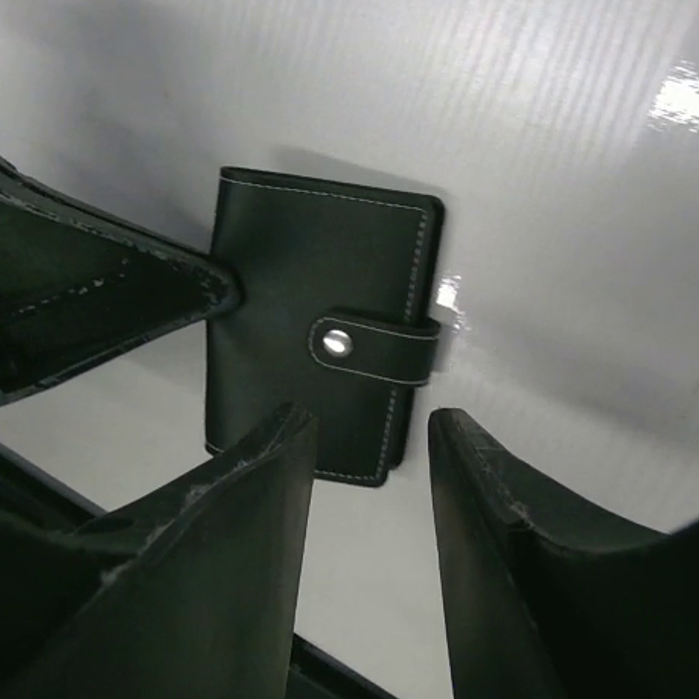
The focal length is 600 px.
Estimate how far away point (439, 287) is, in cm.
20.5
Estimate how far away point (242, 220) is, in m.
0.203
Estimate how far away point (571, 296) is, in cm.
19.2
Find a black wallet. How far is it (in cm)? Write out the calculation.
Location: (331, 332)
Endpoints: (223, 316), (436, 344)
Span in pixels = sqrt((436 - 223)**2 + (344 - 316)**2) = 215 px
Actual span ~ 7.7 cm
Distance = focal length * actual span / span in pixels = 600 * 7.7 / 215 = 21.5 cm
